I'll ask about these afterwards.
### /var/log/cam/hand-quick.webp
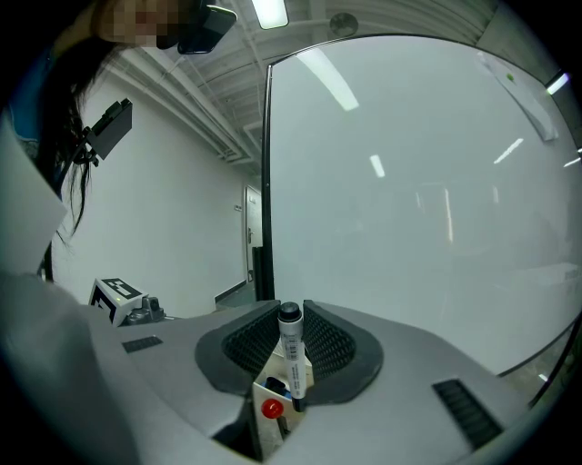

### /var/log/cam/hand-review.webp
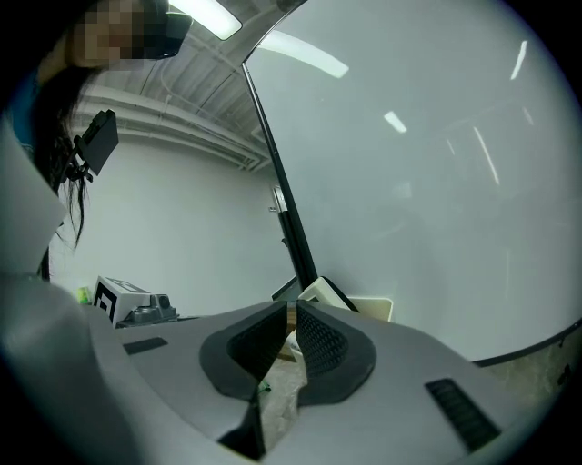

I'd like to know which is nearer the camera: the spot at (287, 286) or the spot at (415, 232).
The spot at (415, 232) is closest.

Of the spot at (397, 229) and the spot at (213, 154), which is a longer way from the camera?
Probably the spot at (213, 154).

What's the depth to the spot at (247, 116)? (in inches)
60.2 in or so.

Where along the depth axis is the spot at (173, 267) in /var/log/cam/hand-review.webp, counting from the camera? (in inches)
Roughly 39.6 in from the viewpoint.

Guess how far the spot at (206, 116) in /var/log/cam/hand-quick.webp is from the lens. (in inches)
That's 45.2 in.

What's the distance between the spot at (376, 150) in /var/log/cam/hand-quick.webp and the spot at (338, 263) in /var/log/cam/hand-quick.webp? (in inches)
The distance is about 6.8 in.

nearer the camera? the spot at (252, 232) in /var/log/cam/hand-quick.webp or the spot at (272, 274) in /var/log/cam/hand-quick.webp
The spot at (272, 274) in /var/log/cam/hand-quick.webp is nearer the lens.

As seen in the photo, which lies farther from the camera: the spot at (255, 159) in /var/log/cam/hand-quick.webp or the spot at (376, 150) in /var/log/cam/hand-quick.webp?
Looks like the spot at (255, 159) in /var/log/cam/hand-quick.webp.

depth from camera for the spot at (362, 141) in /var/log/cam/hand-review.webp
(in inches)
Roughly 5.7 in from the viewpoint.

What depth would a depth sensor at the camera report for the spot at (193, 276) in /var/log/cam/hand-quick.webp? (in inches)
It's roughly 55.2 in from the lens.

